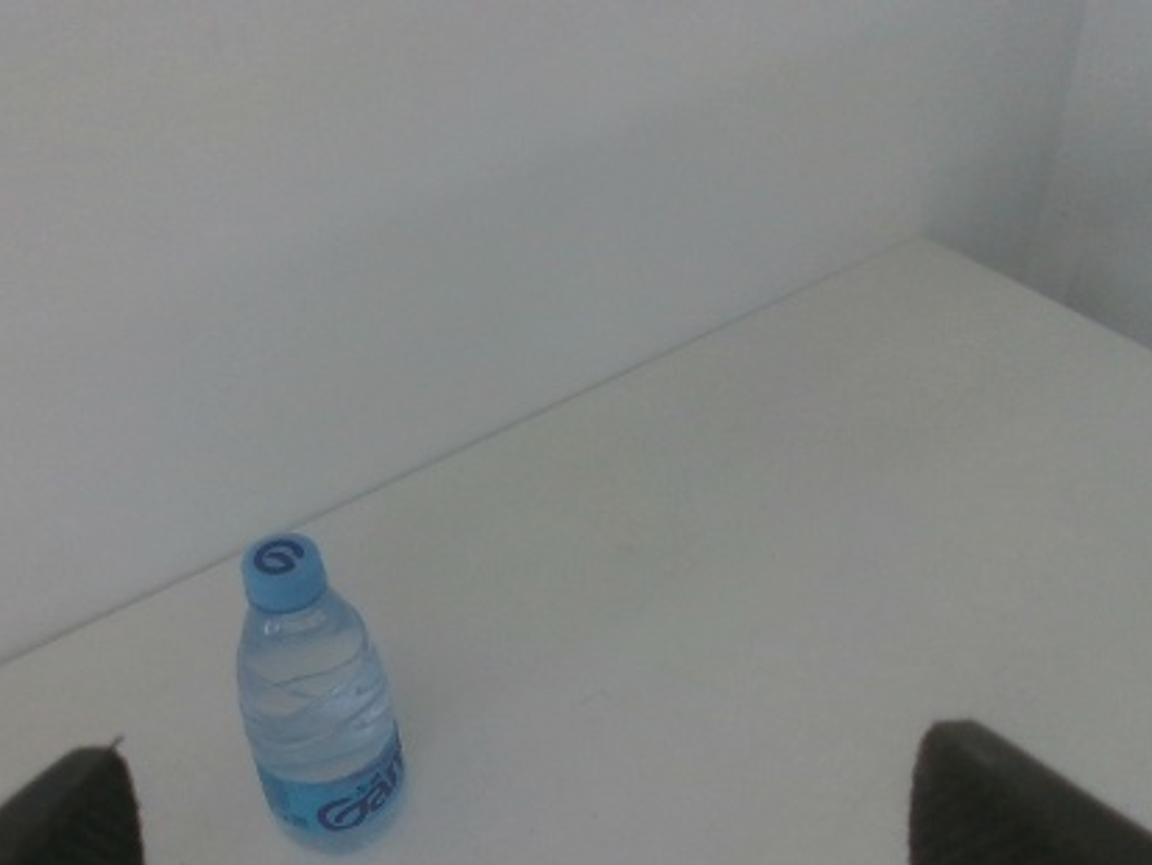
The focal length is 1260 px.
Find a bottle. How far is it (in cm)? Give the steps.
Pixel: (313, 698)
Edges: (240, 711), (384, 675)
Apparent span = sqrt((384 - 240)^2 + (711 - 675)^2) = 148 px
True span ≈ 6.1 cm
Depth = focal length * true span / apparent span = 1260 * 6.1 / 148 = 51.9 cm
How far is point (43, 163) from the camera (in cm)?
55.3
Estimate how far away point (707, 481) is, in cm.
75.3
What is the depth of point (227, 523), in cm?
72.8
